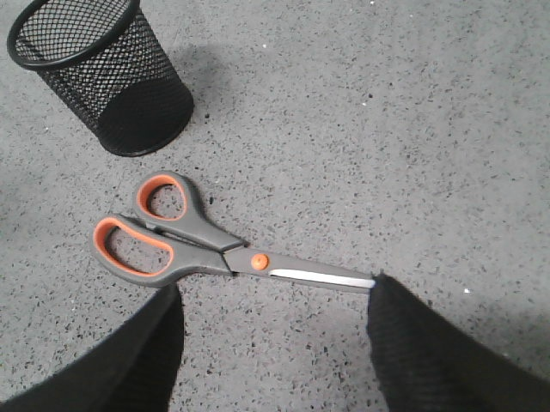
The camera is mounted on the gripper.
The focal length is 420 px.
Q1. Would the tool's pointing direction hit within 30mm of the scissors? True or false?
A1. False

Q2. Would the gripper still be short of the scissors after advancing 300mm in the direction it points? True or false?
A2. False

